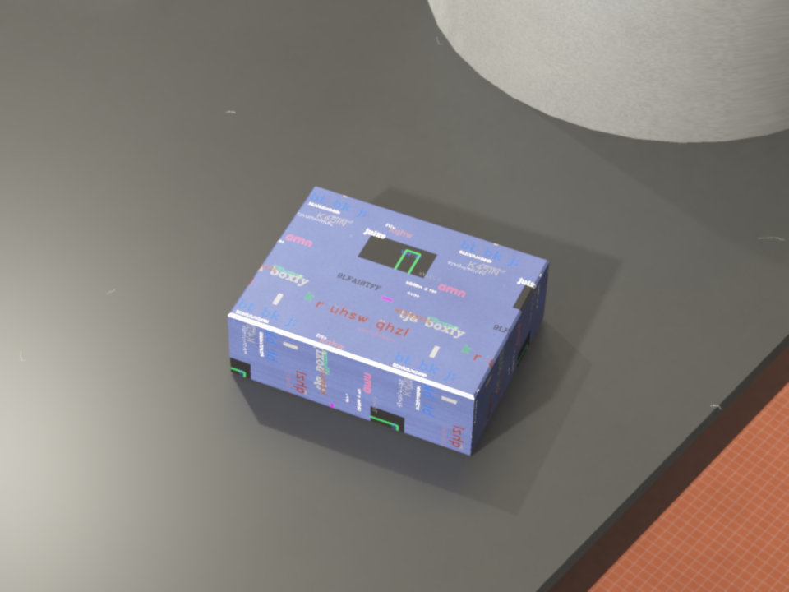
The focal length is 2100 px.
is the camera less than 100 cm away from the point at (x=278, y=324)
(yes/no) Yes.
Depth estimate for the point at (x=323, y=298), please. 68.6 cm.
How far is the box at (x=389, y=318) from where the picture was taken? 68.1 cm.
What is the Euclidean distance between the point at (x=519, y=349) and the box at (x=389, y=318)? 4.8 cm.
